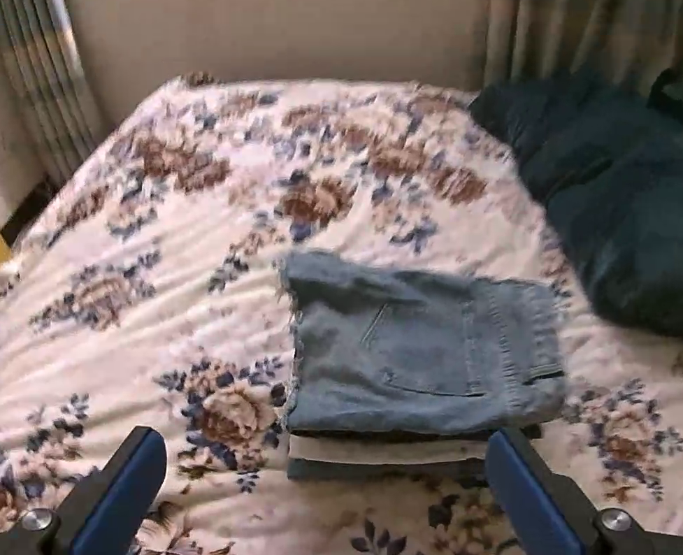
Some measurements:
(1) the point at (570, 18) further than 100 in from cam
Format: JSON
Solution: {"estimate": false}
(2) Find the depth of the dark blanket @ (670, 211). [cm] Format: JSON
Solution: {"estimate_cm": 61.5}
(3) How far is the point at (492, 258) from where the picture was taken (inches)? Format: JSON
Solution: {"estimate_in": 31.2}
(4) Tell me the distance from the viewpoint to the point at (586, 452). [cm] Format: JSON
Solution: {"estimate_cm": 52.2}
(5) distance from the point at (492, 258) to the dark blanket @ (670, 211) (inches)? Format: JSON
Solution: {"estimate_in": 14.7}
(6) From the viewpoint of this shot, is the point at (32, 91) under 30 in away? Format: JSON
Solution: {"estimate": false}
